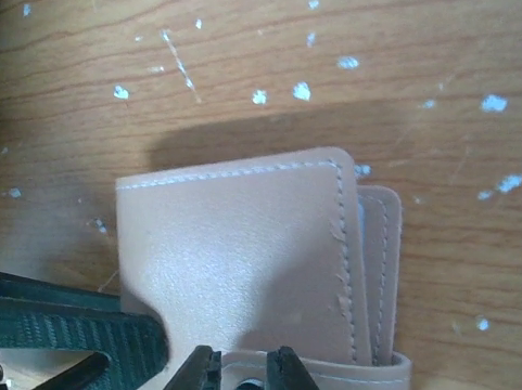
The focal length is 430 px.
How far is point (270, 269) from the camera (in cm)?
9.9
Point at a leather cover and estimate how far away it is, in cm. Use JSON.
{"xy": [256, 256], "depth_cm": 10.0}
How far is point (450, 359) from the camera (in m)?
0.101
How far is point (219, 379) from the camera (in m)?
0.087
